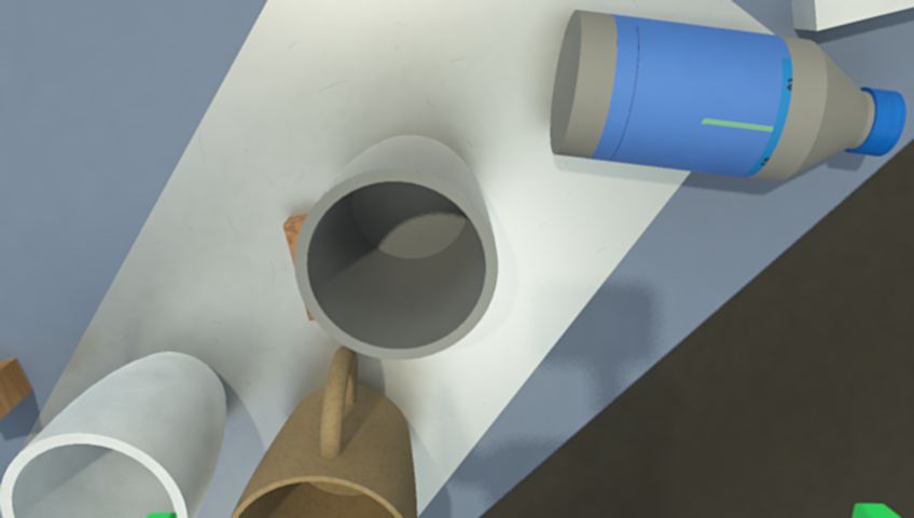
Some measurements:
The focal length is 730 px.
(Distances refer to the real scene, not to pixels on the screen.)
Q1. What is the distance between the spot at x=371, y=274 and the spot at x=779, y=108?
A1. 19.6 cm

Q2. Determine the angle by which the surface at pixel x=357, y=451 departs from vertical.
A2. 3 degrees

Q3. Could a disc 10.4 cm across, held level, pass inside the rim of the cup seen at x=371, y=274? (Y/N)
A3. N

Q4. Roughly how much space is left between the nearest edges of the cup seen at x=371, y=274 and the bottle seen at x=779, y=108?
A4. 3.7 cm

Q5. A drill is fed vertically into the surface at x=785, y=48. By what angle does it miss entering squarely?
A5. 60 degrees

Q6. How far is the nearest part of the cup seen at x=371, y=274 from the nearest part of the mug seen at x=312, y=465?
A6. 2.9 cm

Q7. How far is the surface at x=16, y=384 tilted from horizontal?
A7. 90 degrees

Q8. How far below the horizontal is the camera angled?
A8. 70 degrees

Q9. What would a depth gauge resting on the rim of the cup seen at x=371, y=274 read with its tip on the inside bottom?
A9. 9.6 cm

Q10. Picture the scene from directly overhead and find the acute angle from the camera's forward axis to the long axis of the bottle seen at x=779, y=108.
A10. 83 degrees

